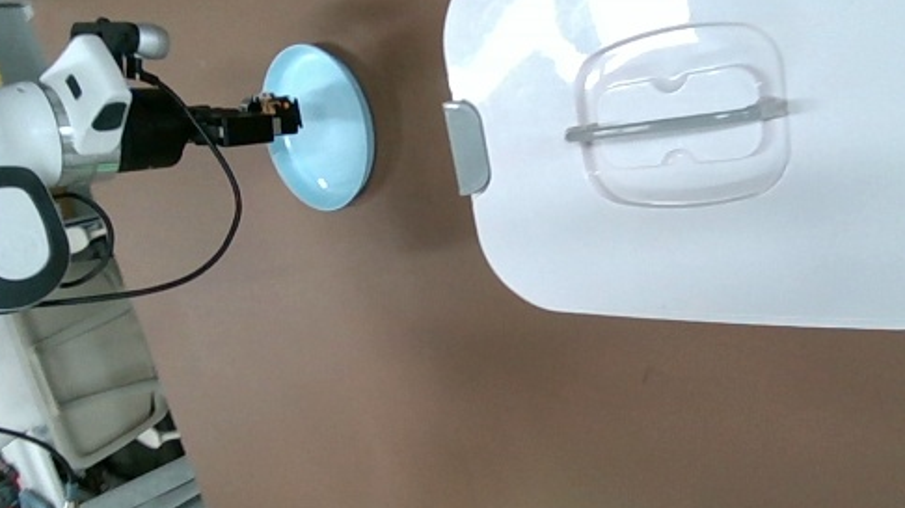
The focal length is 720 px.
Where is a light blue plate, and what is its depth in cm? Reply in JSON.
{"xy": [324, 162], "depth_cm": 83.4}
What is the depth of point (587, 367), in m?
0.70
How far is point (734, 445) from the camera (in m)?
0.62
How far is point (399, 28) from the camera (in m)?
0.71
